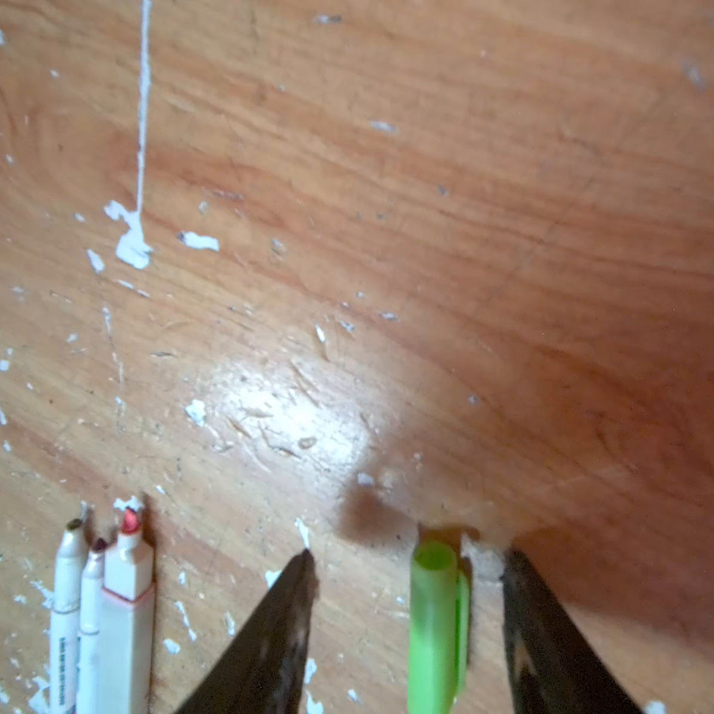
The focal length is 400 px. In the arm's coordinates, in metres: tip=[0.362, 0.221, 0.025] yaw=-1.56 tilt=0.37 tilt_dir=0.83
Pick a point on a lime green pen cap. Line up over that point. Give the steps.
Lime green pen cap: pixel (432, 617)
Spot straight below the gripper: (407, 561)
Offset right in the image ≈ 0.007 m
Offset up in the image ≈ -0.011 m
Image right, in the arm's axes = (cos(yaw), sin(yaw)) = (cos(-1.56), sin(-1.56)) = (0.011, -1.000)
Image up, in the arm's axes = (-sin(yaw), cos(yaw)) = (1.000, 0.011)
Move = offset right × image right + offset up × image up = 0.007 × (0.011, -1.000) + (-0.011) × (1.000, 0.011) = (-0.011, -0.007) m
Target = tip + move = (0.362, 0.221) + (-0.011, -0.007) = (0.351, 0.214) m
Length of the move = √((-0.011)² + (-0.007)²) = 0.013 m
Lined up before moving (within 0.02 m)? 0.013 < 0.02, so yes
